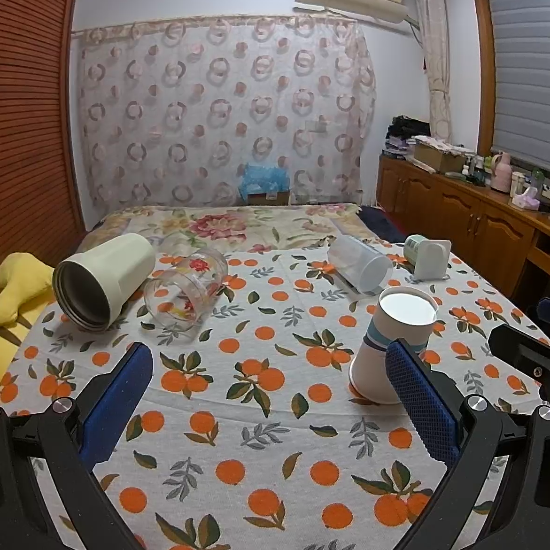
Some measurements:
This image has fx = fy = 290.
After rotating the image 180 degrees, does the paper cup at [406, 312] appear to the left of the translucent cup at [184, 280]?
Answer: yes
To drag the cream tumbler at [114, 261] toward the middle of the image, which side of it do you hold, left or right?
Answer: right
Suppose scene points in front of the lens get negative z values. Which object's z is the maximum of the two, the paper cup at [406, 312] or the cream tumbler?
Answer: the paper cup
Which piece, right or left, would the cream tumbler land in if the picture were sliced top to bottom at a point between the paper cup at [406, 312] and the cream tumbler?
Answer: left
Which side edge, left or right, could the translucent cup at [184, 280] reach with the shorter sideways trip?
Answer: left
